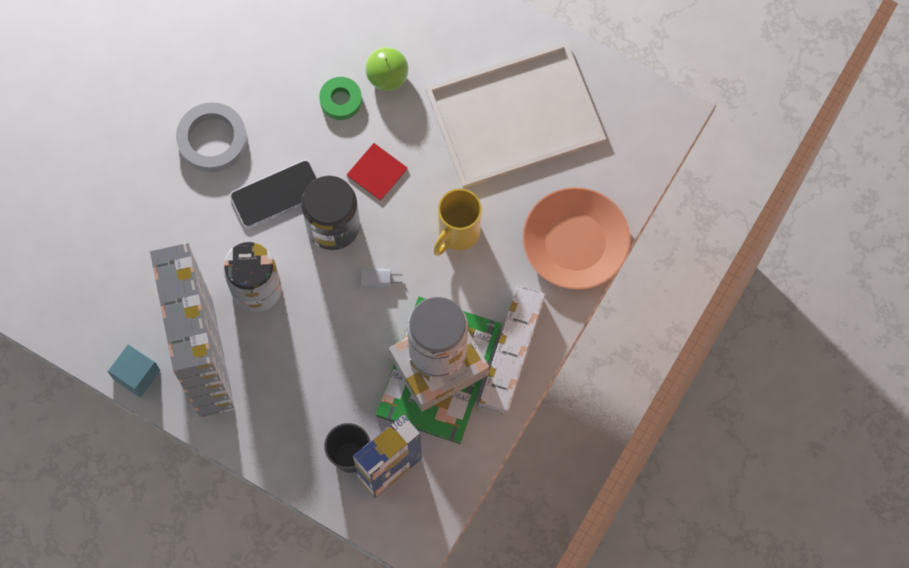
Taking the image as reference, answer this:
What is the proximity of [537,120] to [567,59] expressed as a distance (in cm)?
12.1

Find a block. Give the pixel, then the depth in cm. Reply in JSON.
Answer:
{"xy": [133, 370], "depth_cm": 282.8}

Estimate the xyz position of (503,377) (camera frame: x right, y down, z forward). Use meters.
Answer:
(0.077, 0.146, 2.845)

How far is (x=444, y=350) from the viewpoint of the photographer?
2650mm

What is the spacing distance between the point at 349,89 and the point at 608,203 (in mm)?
468

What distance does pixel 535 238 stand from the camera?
9.640 feet

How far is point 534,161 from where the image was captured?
2.977 meters

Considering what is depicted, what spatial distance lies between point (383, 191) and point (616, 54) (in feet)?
1.506

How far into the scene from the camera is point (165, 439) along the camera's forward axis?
3.481 meters

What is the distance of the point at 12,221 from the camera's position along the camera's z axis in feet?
9.700

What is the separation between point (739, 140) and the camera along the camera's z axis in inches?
144.42

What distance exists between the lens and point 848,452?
11.416ft

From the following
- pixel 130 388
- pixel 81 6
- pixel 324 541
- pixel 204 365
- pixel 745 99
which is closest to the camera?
pixel 204 365

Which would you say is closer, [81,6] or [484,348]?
[484,348]

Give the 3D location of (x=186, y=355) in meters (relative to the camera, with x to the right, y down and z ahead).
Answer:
(-0.381, 0.102, 2.591)

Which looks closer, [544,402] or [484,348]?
[484,348]

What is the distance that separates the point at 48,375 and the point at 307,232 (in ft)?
2.771

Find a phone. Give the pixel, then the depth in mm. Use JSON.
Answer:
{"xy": [273, 194], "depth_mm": 2963}

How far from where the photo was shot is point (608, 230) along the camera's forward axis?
116.06 inches
